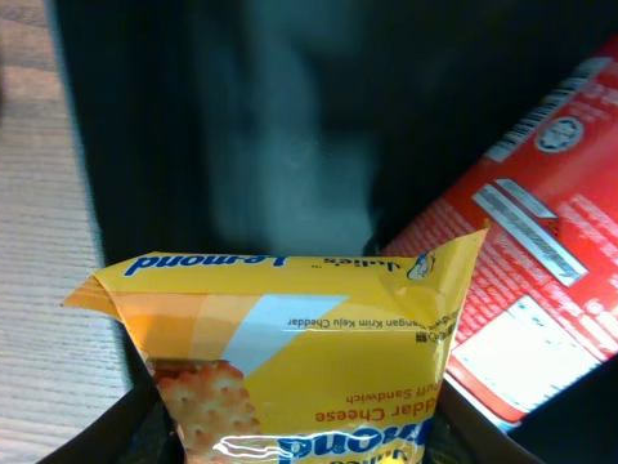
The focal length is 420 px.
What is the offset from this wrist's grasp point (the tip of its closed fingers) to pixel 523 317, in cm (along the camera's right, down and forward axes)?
(5.8, -1.2, 1.1)

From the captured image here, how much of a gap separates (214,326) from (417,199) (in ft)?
0.377

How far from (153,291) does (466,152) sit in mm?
129

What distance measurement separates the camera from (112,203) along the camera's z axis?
100 millimetres

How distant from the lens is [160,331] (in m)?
0.070

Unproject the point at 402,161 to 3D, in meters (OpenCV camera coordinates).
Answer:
(0.035, -0.027, 0.160)

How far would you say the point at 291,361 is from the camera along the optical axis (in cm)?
6.8

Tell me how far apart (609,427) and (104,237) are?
0.180 m

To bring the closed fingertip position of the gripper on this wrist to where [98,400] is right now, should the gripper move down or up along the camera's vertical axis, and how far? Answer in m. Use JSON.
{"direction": "down", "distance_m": 0.053}

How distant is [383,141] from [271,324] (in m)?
0.108

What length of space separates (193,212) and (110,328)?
7.8cm

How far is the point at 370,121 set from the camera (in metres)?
0.157

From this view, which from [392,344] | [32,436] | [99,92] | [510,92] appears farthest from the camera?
[32,436]

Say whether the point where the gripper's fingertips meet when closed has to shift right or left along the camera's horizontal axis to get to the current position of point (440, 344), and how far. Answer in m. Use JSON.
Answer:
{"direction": "right", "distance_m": 0.025}

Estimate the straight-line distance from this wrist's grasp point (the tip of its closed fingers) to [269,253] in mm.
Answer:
85

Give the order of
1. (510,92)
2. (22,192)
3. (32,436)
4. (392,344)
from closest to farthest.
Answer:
(392,344), (510,92), (22,192), (32,436)

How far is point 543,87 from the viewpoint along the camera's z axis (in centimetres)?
14.9

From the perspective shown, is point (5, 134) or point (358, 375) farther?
point (5, 134)

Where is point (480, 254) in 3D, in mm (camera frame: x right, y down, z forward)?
(44, 6, 110)

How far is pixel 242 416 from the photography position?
74mm

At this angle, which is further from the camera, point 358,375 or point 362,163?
point 362,163

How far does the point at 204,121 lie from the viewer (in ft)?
0.524

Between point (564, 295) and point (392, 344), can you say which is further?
point (564, 295)

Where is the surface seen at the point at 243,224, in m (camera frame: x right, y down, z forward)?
(-0.027, -0.003, 0.172)

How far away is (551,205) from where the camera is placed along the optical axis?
0.338 feet

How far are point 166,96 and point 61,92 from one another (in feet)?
0.179

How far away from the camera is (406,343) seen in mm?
66
